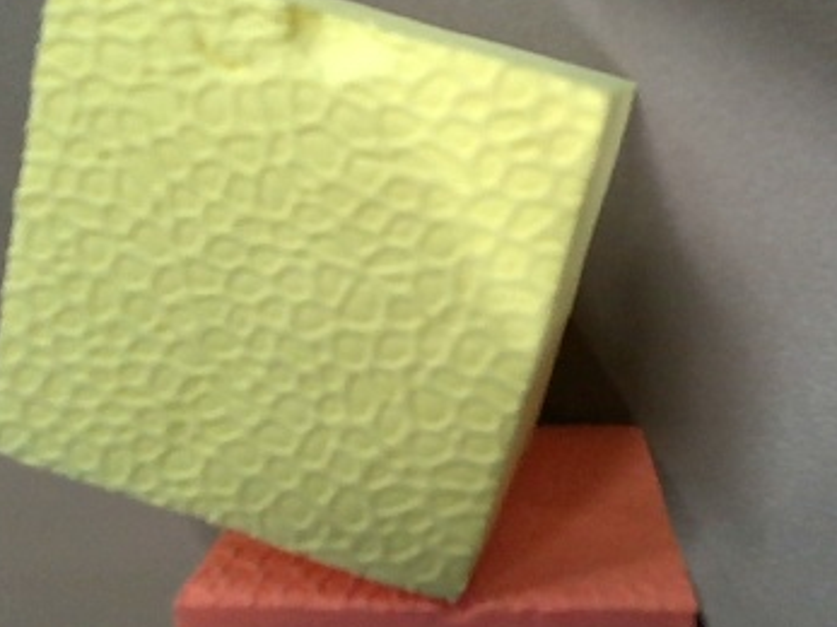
| the yellow block width, estimated (cm) | 5.9 |
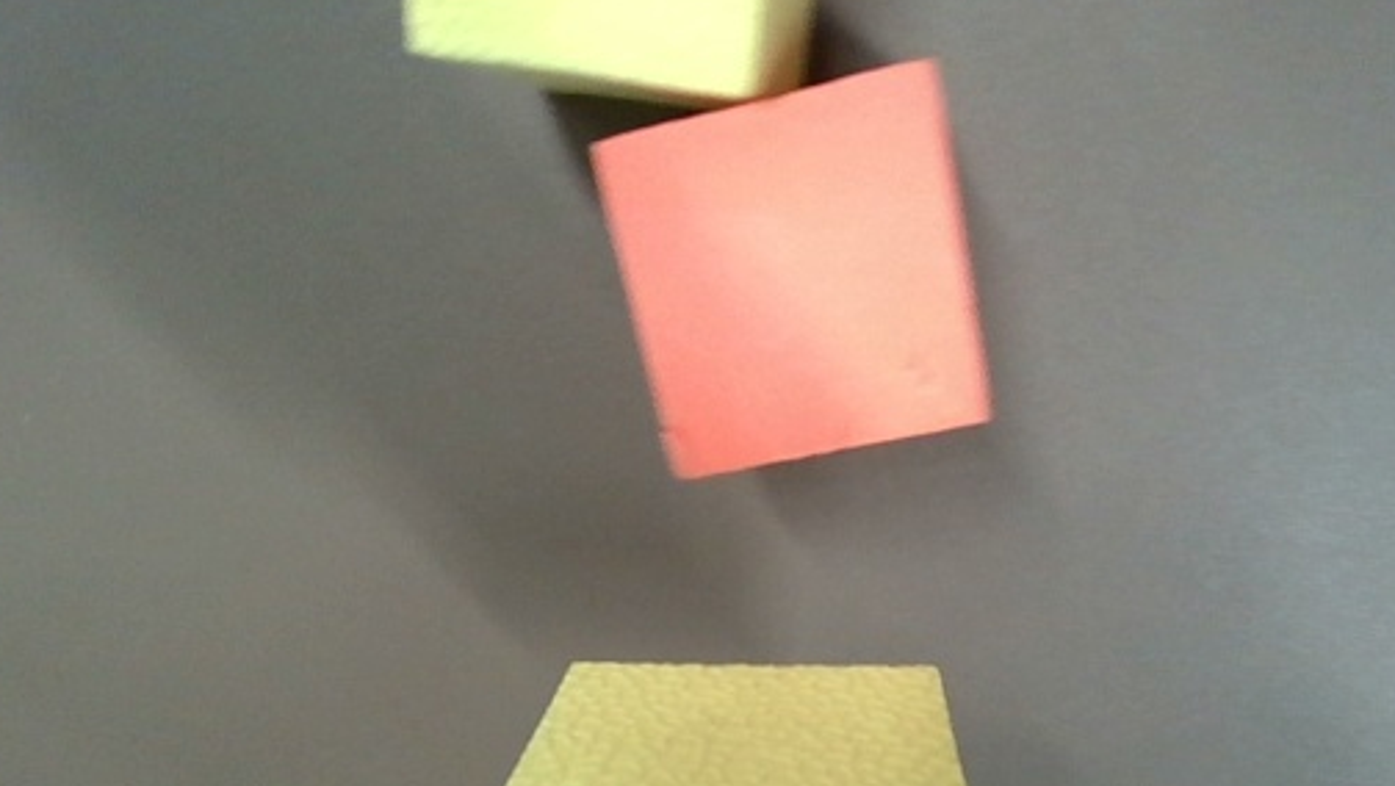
| the orange block width, estimated (cm) | 6.0 |
